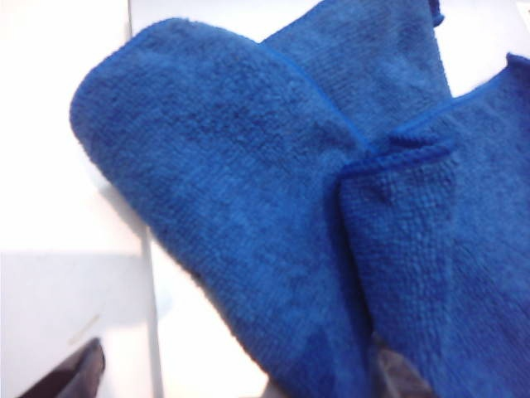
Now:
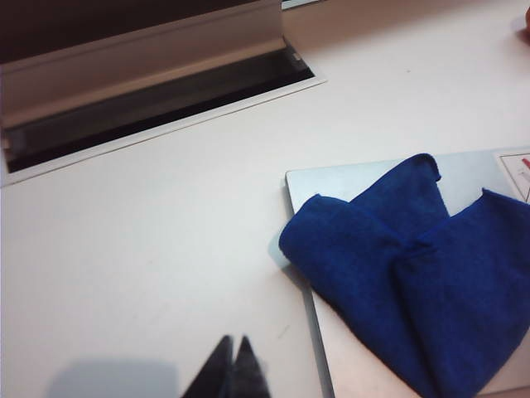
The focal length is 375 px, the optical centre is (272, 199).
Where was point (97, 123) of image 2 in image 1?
out of view
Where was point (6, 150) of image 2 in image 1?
out of view
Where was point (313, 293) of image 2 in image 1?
[154, 248]
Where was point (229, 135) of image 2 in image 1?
out of view
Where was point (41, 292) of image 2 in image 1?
out of view
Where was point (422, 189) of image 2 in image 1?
[407, 37]
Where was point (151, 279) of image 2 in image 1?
out of view
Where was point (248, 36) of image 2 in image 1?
out of view
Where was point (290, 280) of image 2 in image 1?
[118, 217]
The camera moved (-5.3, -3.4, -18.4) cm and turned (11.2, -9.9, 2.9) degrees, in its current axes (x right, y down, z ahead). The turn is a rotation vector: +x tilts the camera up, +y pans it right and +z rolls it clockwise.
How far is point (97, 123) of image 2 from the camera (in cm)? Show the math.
In image 1: out of view, so can't triangulate
Estimated depth ≈ 43.9 cm
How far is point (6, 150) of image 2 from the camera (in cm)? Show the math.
In image 1: out of view, so can't triangulate
Estimated depth ≈ 41.3 cm
